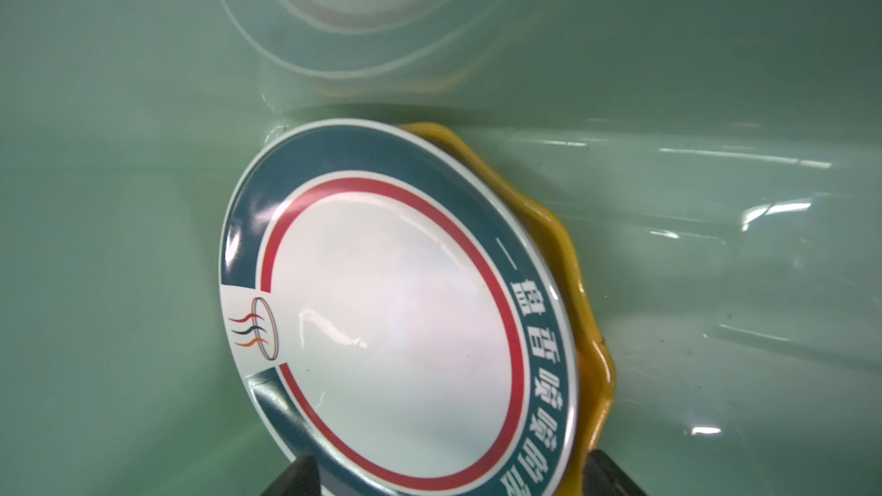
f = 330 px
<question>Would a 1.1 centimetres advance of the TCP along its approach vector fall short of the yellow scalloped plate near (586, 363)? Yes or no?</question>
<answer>yes</answer>
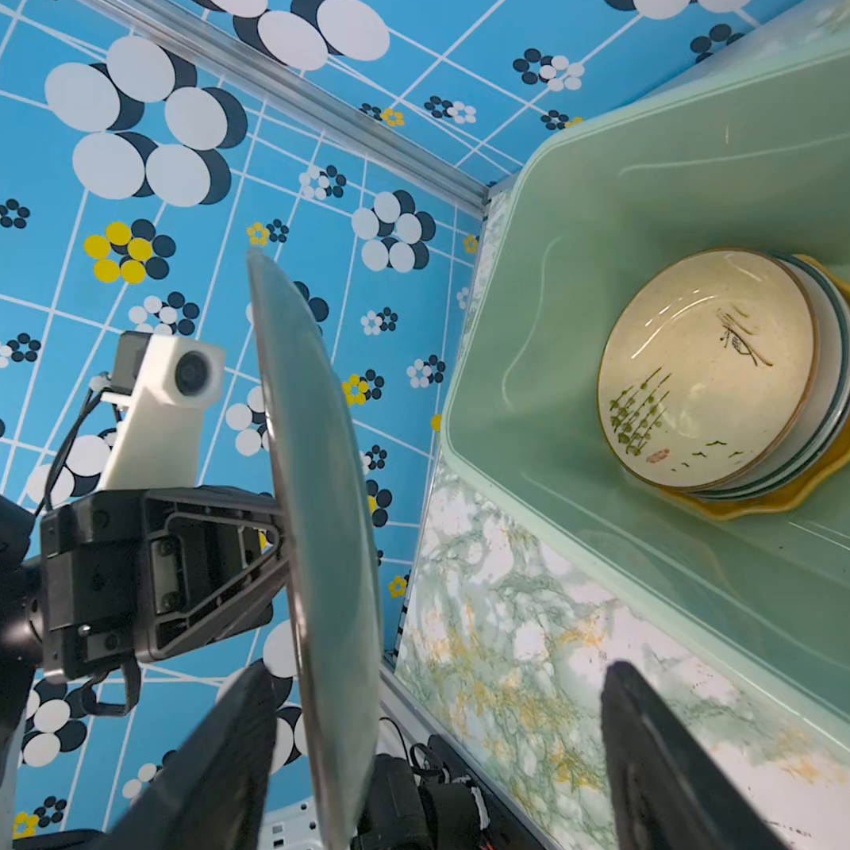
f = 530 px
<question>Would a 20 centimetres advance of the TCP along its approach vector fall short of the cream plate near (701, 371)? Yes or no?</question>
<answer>yes</answer>
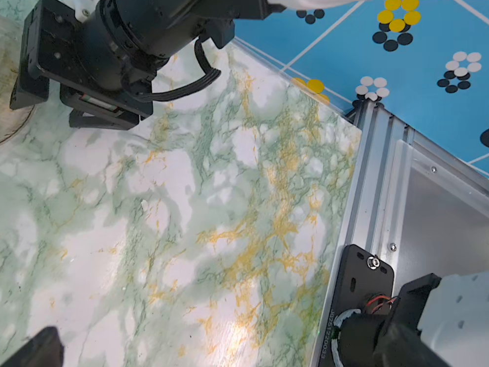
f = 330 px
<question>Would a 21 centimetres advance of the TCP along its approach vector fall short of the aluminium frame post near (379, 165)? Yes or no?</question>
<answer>yes</answer>
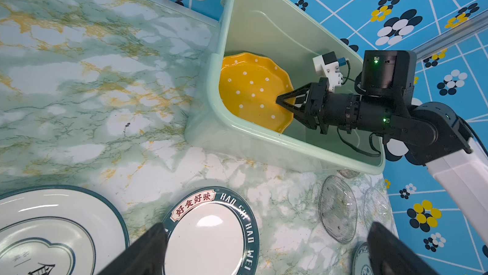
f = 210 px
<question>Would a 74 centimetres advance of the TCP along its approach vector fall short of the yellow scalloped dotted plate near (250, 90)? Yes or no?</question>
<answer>no</answer>
